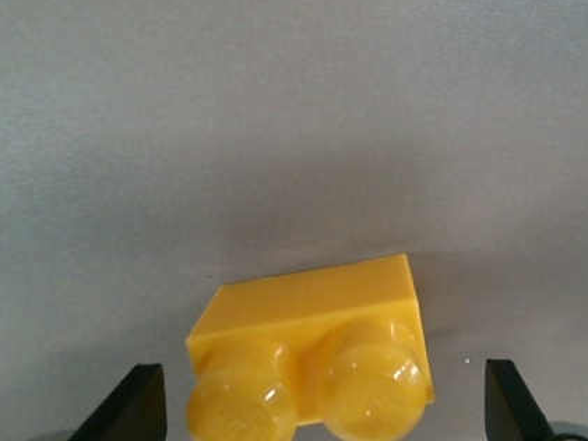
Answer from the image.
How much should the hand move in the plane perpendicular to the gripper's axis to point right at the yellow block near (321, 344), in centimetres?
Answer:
0.0 left and 1.8 up
